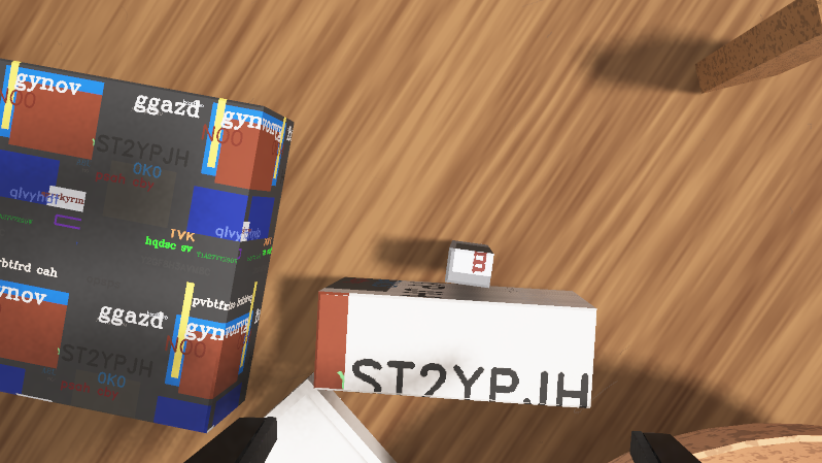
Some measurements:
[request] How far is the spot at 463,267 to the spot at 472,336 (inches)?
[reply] 0.9 inches
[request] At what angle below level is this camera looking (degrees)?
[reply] 85°
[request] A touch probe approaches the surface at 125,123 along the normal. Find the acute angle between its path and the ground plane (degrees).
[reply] 90°
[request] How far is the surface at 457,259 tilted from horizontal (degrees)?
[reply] 0°
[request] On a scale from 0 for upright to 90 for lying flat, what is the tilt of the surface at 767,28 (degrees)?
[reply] 0°
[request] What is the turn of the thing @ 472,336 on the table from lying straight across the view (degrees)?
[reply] 3°
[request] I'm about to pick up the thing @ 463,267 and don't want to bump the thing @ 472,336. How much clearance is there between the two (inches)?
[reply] 0.2 inches
